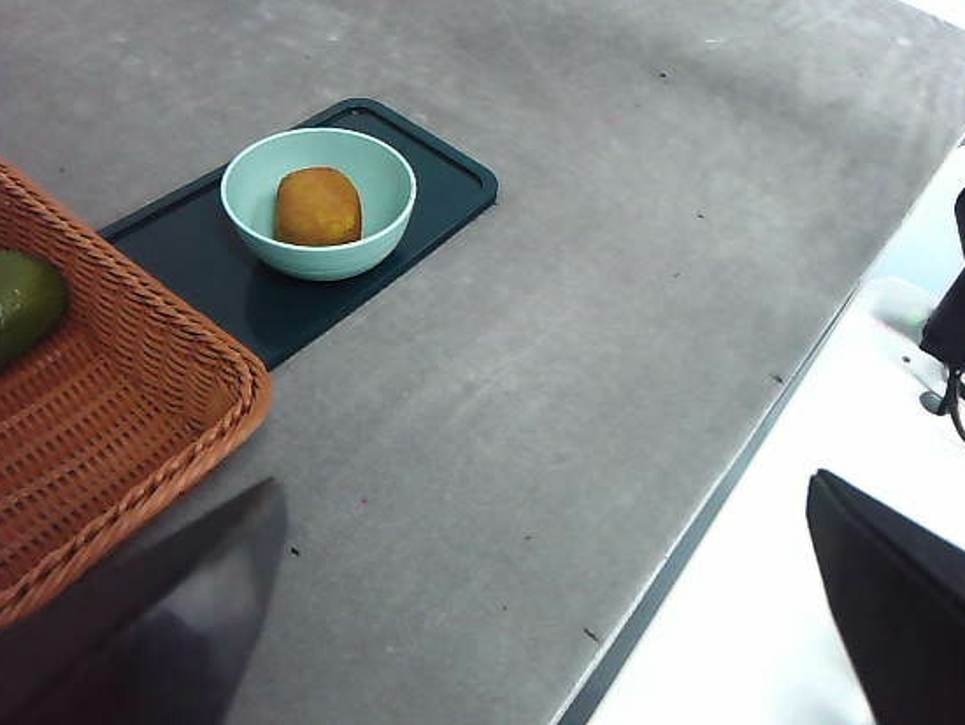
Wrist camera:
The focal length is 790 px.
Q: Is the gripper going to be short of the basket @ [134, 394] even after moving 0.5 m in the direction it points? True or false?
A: false
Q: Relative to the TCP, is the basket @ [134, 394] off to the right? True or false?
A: false
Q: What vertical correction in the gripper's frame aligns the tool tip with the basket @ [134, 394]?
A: 0.134 m down
